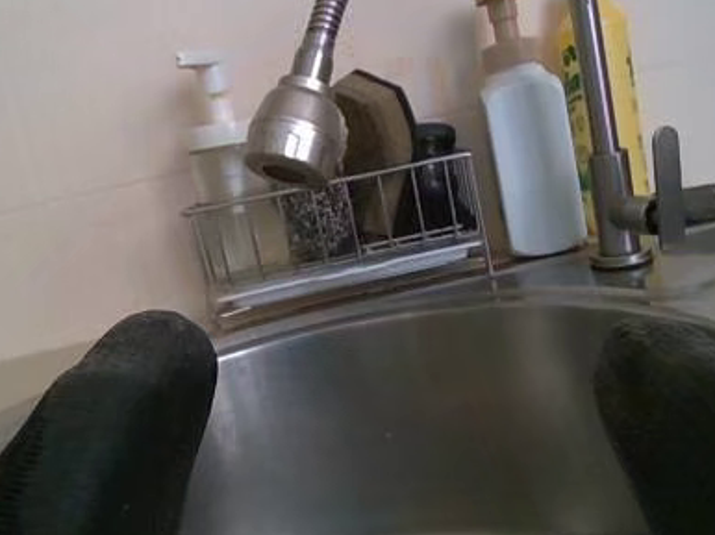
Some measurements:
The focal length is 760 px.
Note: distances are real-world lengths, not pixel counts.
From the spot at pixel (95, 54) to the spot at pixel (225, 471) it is 314 mm.
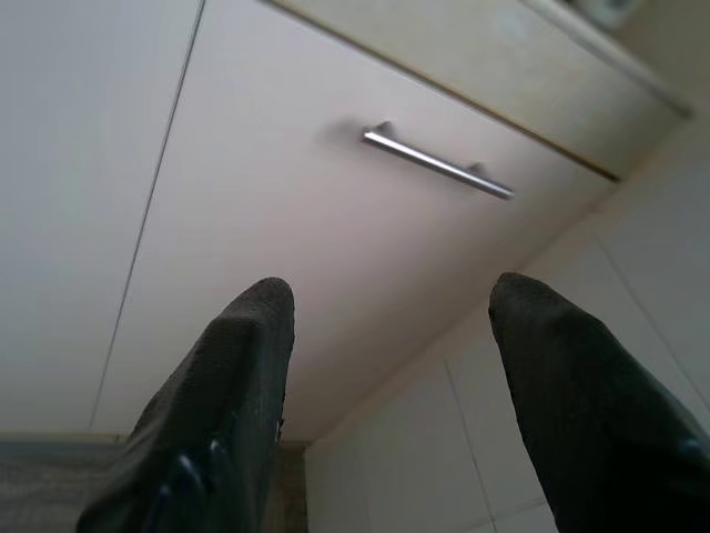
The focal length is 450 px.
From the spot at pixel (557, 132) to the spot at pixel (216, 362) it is 377 mm.
